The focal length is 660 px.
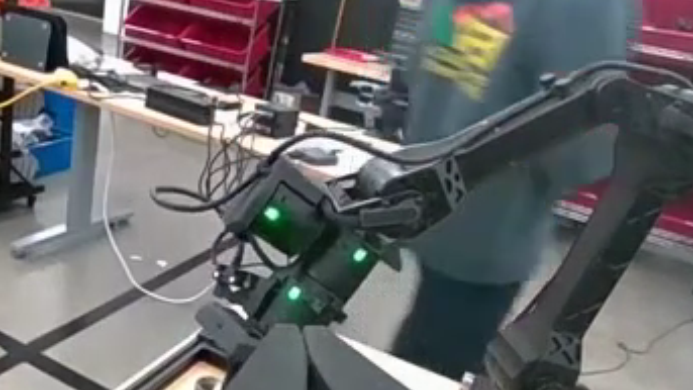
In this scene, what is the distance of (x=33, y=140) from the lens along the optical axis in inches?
128.87

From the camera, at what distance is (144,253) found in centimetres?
300.3

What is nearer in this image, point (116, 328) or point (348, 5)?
point (116, 328)

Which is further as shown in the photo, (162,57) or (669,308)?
(162,57)

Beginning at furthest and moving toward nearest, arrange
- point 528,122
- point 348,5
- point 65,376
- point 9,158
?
point 348,5
point 9,158
point 65,376
point 528,122

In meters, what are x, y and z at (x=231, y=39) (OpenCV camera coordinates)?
(-0.948, -1.253, 5.314)

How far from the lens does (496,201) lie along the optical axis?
45.76 inches

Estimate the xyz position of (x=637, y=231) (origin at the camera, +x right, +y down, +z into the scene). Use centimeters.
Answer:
(25.2, 3.4, 61.9)

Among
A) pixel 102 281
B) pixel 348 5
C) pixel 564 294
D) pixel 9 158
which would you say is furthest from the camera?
pixel 348 5

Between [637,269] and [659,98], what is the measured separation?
163.00 inches

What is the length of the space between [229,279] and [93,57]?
2419 mm

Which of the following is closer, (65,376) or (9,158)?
(65,376)

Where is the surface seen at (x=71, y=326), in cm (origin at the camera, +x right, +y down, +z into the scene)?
(-102.3, 48.7, 228.6)

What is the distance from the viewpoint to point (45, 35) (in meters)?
2.46

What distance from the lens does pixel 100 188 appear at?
300.7cm

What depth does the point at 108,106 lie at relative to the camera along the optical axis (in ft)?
7.45

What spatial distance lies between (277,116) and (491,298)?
1.33m

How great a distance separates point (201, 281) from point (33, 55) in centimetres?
118.7

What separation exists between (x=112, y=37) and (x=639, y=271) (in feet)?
14.17

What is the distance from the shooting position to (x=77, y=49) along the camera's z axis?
2.76m

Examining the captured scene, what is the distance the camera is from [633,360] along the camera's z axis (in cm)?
316.6

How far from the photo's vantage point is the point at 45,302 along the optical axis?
2.39 m

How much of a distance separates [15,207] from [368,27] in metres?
3.10
